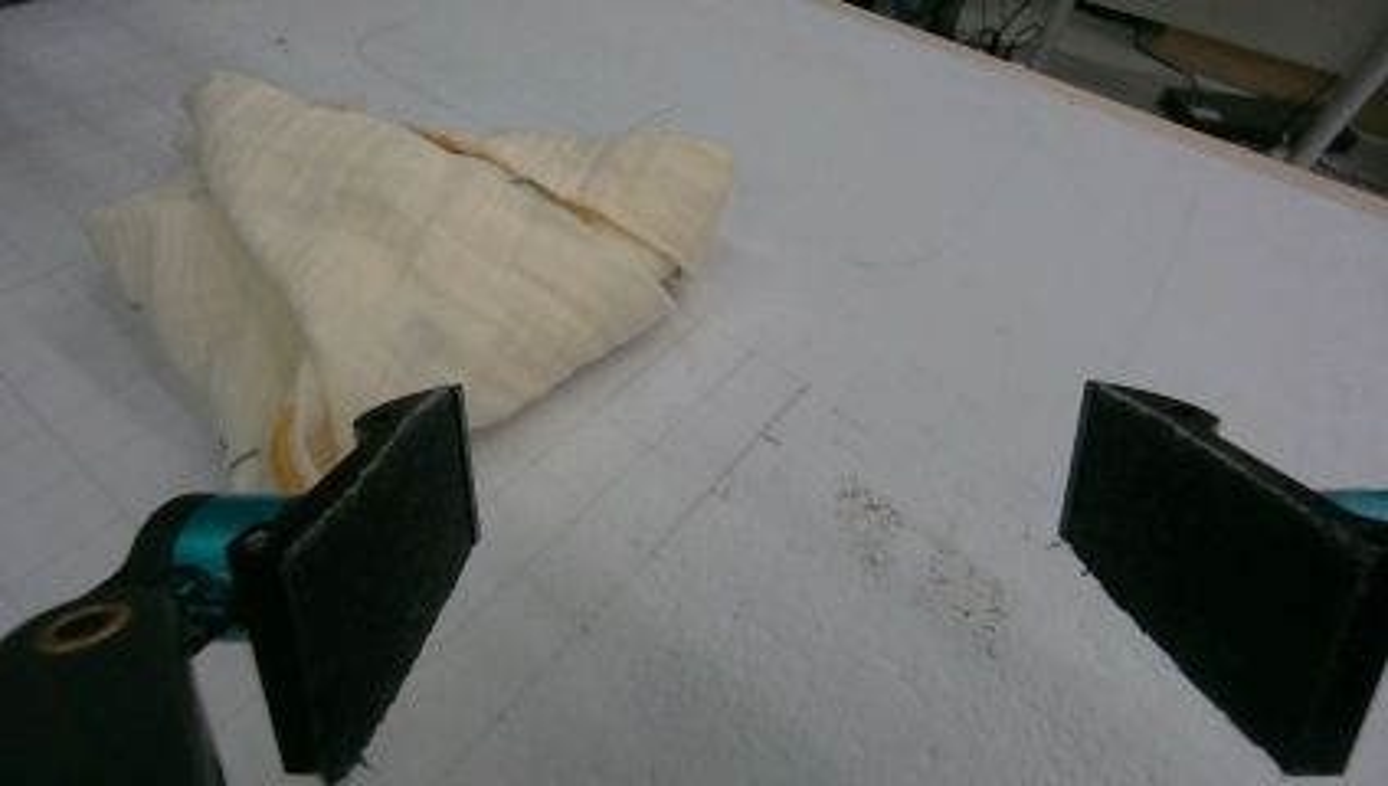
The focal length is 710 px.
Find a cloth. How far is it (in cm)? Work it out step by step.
Location: (394, 247)
Edges: (106, 263), (642, 336)
Apparent size = √((642 − 106)² + (336 − 263)²) = 541 px
Real size ≈ 14.0 cm
Depth = focal length × real size / apparent size = 710 × 14.0 / 541 = 18.4 cm
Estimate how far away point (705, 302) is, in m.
0.228
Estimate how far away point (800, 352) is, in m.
0.217
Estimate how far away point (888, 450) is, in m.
0.195
